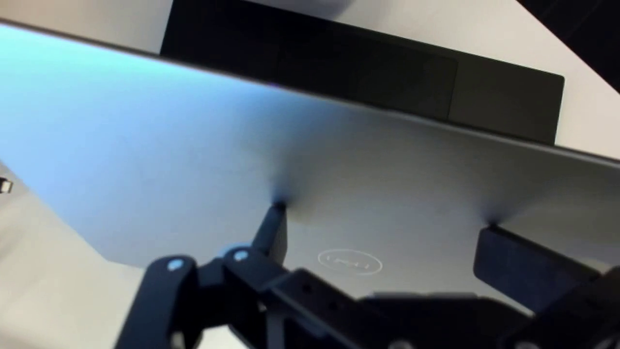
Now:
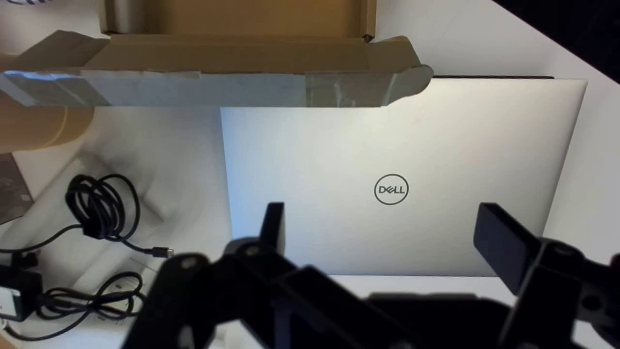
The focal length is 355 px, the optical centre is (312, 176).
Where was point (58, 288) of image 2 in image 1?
out of view
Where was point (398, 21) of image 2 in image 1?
out of view
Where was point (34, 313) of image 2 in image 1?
out of view
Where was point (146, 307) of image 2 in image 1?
on the gripper
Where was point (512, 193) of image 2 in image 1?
hidden
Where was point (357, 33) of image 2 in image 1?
out of view
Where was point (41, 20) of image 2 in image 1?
out of view
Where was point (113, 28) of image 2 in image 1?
out of view
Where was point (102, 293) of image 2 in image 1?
out of view
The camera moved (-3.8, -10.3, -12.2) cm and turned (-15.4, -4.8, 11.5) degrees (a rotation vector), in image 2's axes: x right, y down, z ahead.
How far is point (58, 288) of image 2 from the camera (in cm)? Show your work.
In image 1: out of view, so can't triangulate
Depth: about 43.0 cm
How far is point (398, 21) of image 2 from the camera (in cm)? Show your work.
In image 1: out of view, so can't triangulate
Depth: about 37.3 cm
